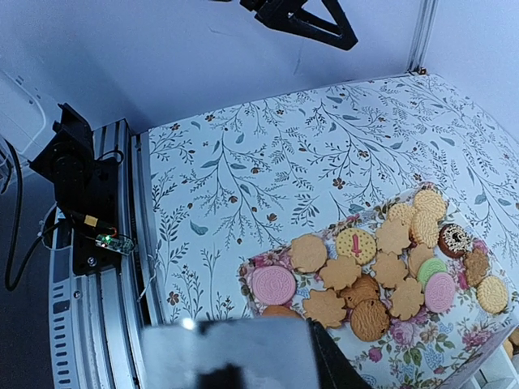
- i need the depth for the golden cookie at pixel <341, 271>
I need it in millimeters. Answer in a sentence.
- I'd say 263 mm.
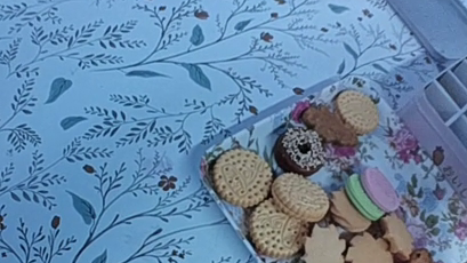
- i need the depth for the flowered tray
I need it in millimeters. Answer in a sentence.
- I'd say 328 mm.
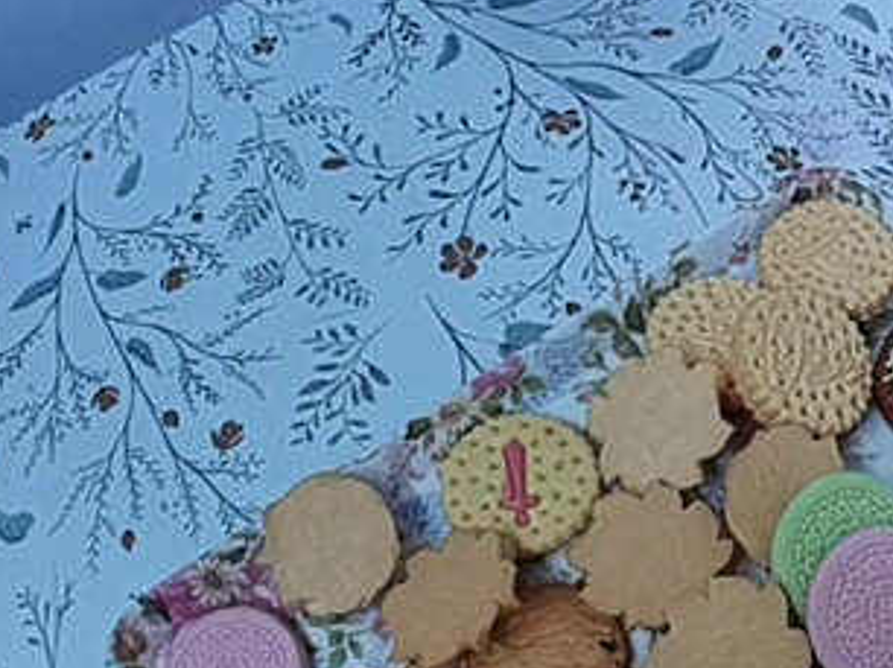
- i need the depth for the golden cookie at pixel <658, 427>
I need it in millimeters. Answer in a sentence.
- I'd say 282 mm.
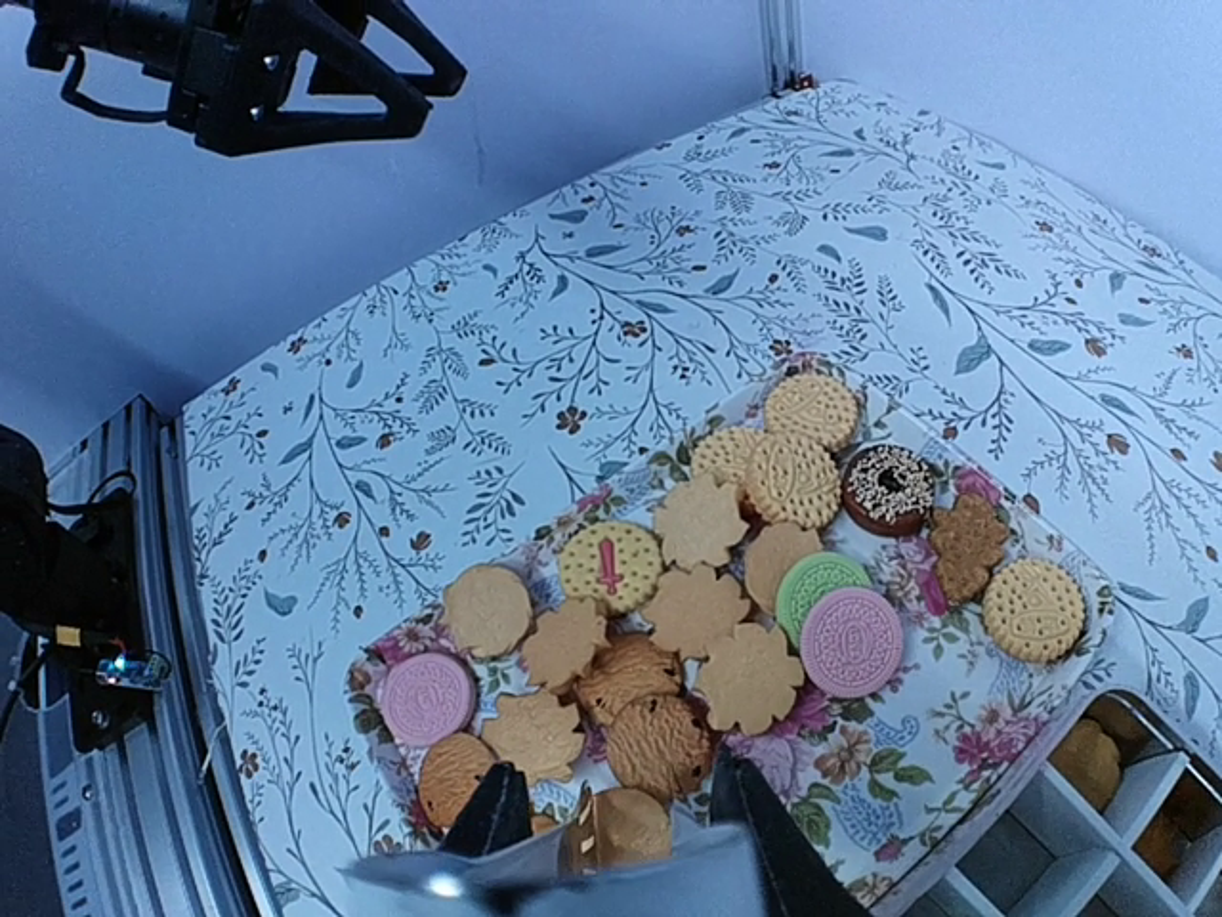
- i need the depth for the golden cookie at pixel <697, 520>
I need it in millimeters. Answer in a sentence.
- I'd say 282 mm.
